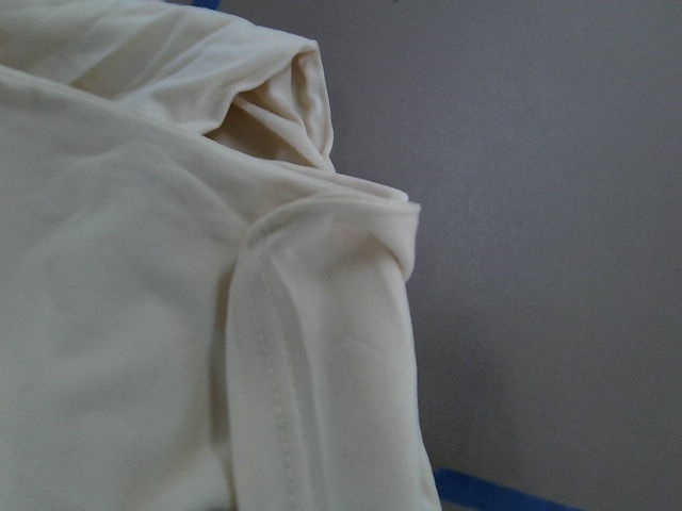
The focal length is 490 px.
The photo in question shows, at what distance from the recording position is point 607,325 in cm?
19.3

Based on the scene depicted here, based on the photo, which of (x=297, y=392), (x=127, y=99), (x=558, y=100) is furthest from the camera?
(x=558, y=100)

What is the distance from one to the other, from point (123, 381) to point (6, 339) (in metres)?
0.037

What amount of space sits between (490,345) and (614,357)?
0.051 m

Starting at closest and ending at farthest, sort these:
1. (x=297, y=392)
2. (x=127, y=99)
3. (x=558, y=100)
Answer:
(x=297, y=392), (x=127, y=99), (x=558, y=100)

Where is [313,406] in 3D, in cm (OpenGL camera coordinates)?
(-0.8, -4.4, -14.4)

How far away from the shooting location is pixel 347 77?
20.7 centimetres

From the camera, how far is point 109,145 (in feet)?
0.517

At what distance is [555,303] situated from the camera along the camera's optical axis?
0.630 ft

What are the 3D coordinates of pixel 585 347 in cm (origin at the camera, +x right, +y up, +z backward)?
(9.3, -3.6, -18.9)

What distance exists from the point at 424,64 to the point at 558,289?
110 millimetres

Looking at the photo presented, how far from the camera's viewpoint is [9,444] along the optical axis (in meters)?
0.140

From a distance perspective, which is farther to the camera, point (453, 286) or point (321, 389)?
point (453, 286)

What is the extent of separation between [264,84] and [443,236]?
89 millimetres

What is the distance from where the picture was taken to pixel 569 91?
0.735ft

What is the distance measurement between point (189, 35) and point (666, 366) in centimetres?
22.1

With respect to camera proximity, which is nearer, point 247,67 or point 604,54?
point 247,67

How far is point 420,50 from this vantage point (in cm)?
21.6

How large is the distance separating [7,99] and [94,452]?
0.113m

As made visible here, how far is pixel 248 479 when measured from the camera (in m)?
0.141

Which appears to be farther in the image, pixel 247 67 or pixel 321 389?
pixel 247 67

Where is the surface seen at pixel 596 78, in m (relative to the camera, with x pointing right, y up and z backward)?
(0.118, 0.082, -0.228)

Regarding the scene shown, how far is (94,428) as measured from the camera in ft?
0.468
